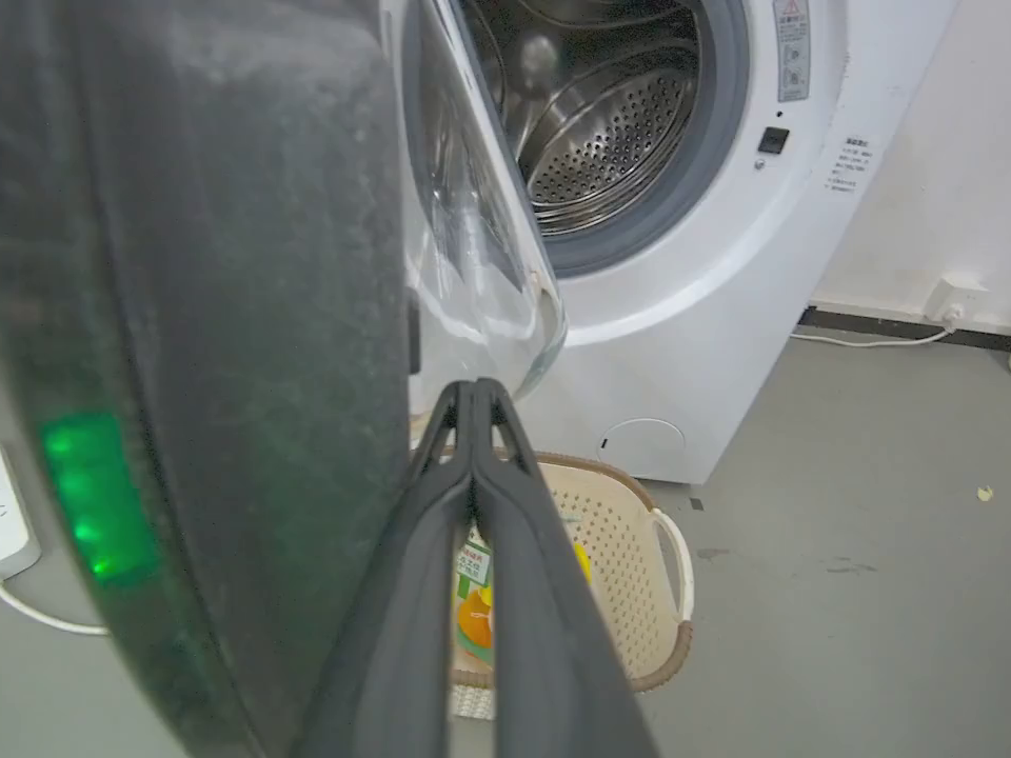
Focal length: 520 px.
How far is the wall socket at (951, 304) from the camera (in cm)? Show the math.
Physical size ≈ 11.2 cm
Edge pixels: (943, 321), (968, 275)
Apparent size = √((968 − 943)² + (321 − 275)²) = 52 px
Distance from the camera = focal length × physical size ÷ apparent size = 520 × 11.2 ÷ 52 = 112.0 cm
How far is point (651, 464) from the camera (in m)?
0.712
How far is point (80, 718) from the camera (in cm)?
46.8
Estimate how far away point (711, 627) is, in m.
0.600
